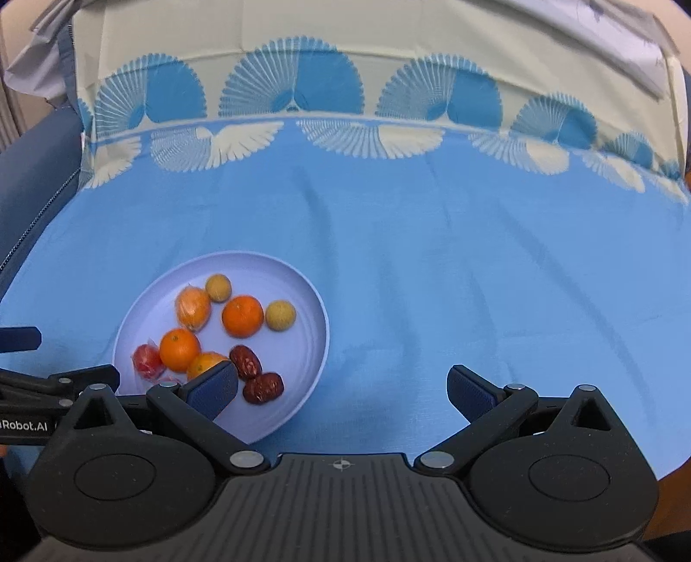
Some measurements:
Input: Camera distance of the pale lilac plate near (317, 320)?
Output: About 273 mm
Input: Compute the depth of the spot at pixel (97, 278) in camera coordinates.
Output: About 322 mm
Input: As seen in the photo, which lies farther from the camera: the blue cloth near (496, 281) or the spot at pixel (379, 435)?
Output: The blue cloth near (496, 281)
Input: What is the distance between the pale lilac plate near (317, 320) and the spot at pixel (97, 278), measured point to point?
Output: About 298 mm
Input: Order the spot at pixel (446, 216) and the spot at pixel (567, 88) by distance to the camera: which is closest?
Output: The spot at pixel (446, 216)
